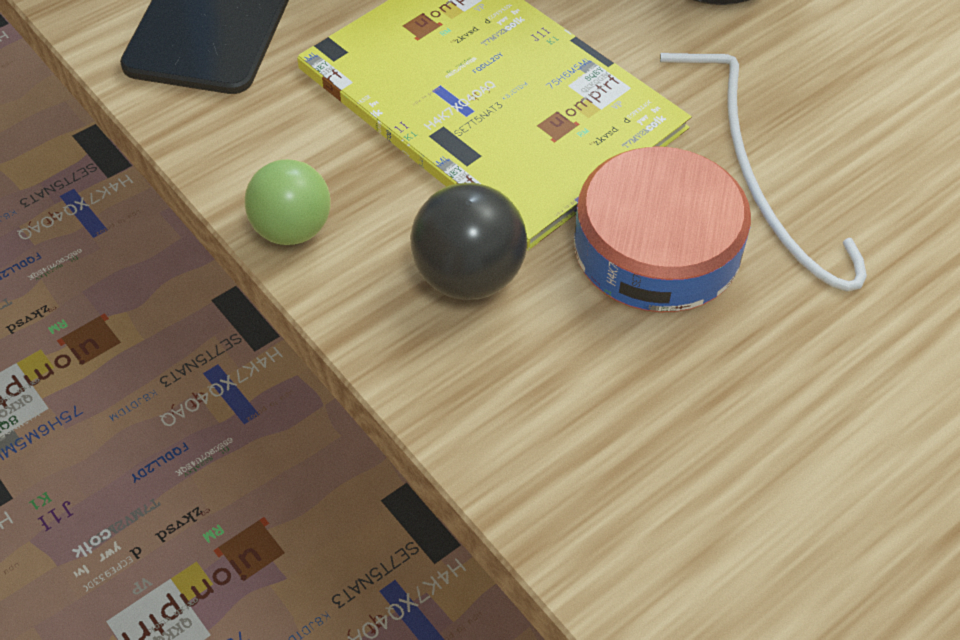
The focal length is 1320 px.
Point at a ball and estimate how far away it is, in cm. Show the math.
Location: (468, 241)
Endpoints: (468, 182), (468, 299)
Size in pixels = 299 − 182 = 117 px
Actual size ≈ 5.5 cm
Depth = focal length × actual size ÷ size in pixels = 1320 × 5.5 ÷ 117 = 62.1 cm
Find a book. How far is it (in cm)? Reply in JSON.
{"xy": [492, 98], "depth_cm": 72.1}
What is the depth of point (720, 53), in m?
0.757
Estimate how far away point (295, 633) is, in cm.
132.1
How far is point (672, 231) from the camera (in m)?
0.633
